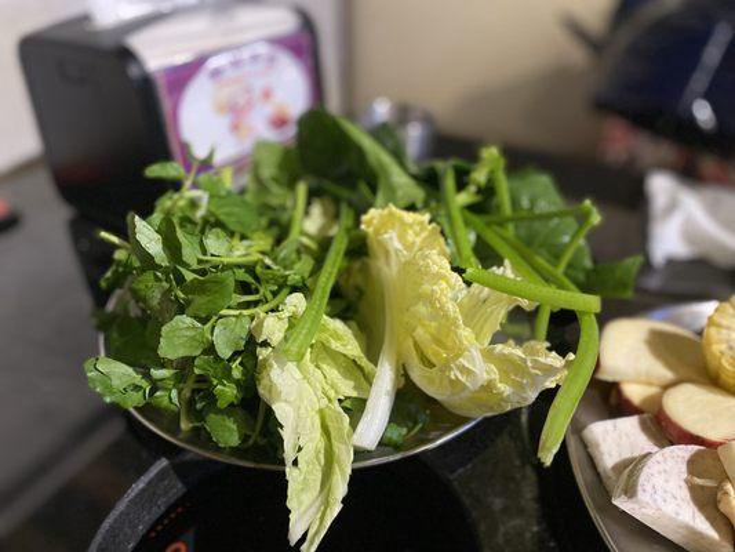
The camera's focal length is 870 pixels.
Now find how far the white vegetable stem at x=381, y=382 is from the green stalk at x=320, y=290. Report lengths in millimetres.
Answer: 63
Can you measure the apple slice at x=650, y=353 to pixel x=120, y=474 (millimetres)?
Answer: 336
How far away from the viewer does the apple slice at x=650, y=353 sit (millimetres)?
Answer: 527
Identify whichever of pixel x=251, y=68 and the white vegetable stem at x=381, y=382 lies farther from the camera.
Answer: pixel x=251, y=68
Range to the green stalk at x=320, y=290 (millimetres)?
Answer: 498
What's the distance between pixel x=415, y=403 and pixel x=251, y=68 (millimetres)?
Answer: 372
Estimate how far from the lens pixel x=120, y=474 is. Report lengths in millimetres.
Answer: 544
